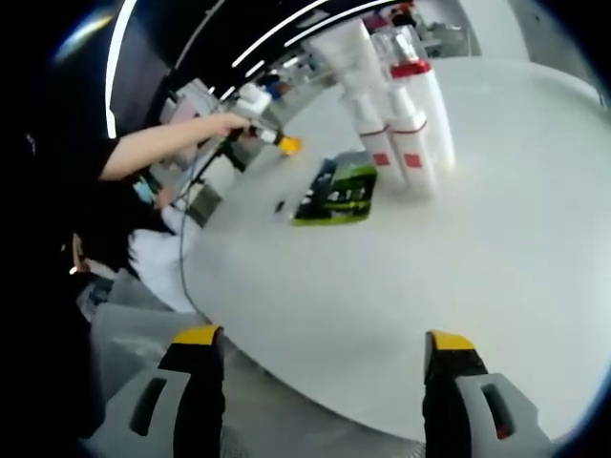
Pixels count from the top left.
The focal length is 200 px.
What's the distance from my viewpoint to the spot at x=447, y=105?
From the lens, the spot at x=447, y=105 is about 26.3 centimeters away.
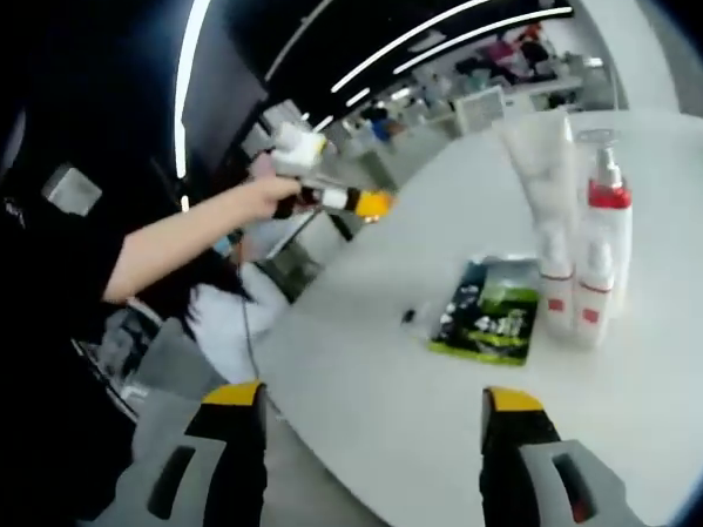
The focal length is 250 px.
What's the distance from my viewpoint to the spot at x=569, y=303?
From the lens, the spot at x=569, y=303 is about 13.3 centimeters away.
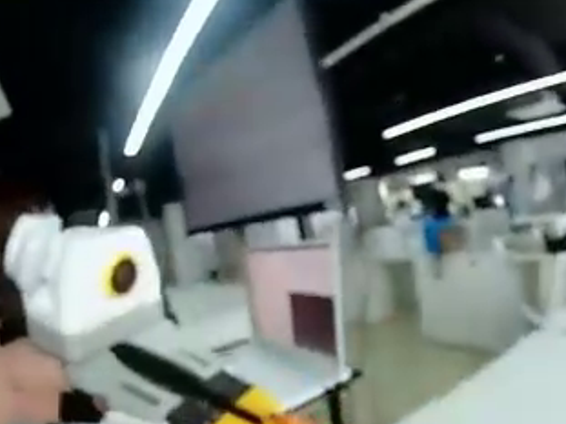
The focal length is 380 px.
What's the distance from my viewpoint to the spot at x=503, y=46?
From the lens, the spot at x=503, y=46 is about 332.5 centimeters away.
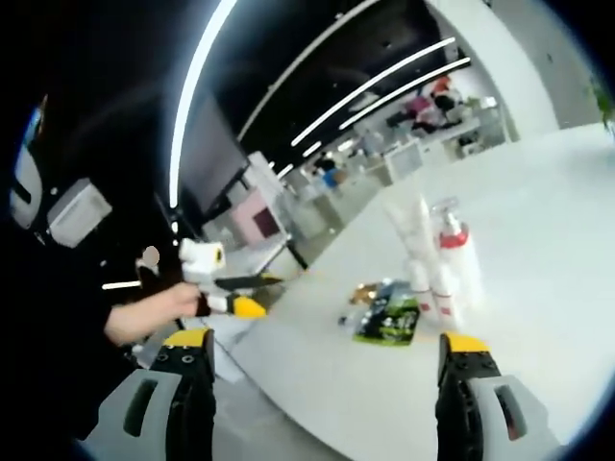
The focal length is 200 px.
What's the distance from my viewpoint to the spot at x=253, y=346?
From the lens, the spot at x=253, y=346 is about 49.5 centimeters away.
